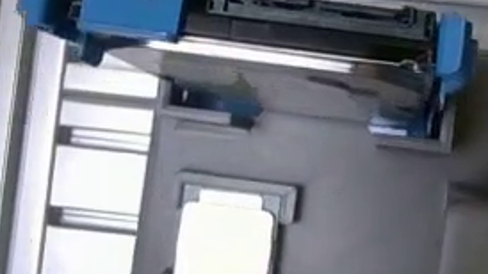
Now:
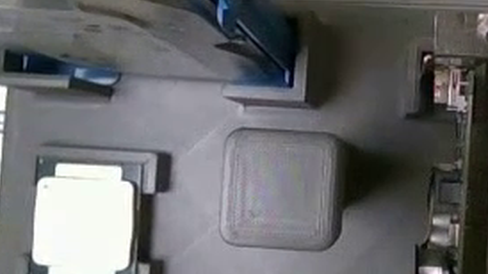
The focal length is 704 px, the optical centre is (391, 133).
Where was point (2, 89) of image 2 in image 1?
[148, 115]
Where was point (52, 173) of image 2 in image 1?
[196, 199]
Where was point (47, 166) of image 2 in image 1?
[191, 192]
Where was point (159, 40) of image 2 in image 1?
[349, 100]
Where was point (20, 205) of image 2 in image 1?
[163, 226]
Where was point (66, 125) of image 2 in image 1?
[208, 153]
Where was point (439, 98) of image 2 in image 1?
out of view
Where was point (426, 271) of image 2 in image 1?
out of view
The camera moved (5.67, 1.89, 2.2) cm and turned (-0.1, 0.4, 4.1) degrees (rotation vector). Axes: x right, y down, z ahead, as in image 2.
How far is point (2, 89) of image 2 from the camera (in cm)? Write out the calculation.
In image 1: (148, 115)
Lens distortion: small
With the camera's turn undone = (148, 115) rotated by (0.1, -0.4, -4.1) degrees = (142, 131)
Parallax in x = 142 - 2 = 140 px
Pixels from centre = 142 - 391 = -249 px
Depth = (focal length × move right - pixels from centre × move ahead) / parallax = (704 × 5.67 - (-249) × 2.2) / 140 = (3991.68 - (-547.8)) / 140 = 4539.48 / 140 = 32.4 cm
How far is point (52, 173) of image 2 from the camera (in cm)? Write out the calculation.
In image 1: (196, 199)
Lens distortion: small
With the camera's turn undone = (196, 199) rotated by (0.1, -0.4, -4.1) degrees = (196, 212)
Parallax in x = 196 - 52 = 144 px
Pixels from centre = 196 - 391 = -195 px
Depth = (focal length × move right - pixels from centre × move ahead) / parallax = (704 × 5.67 - (-195) × 2.2) / 144 = (3991.68 - (-429)) / 144 = 4420.68 / 144 = 30.7 cm
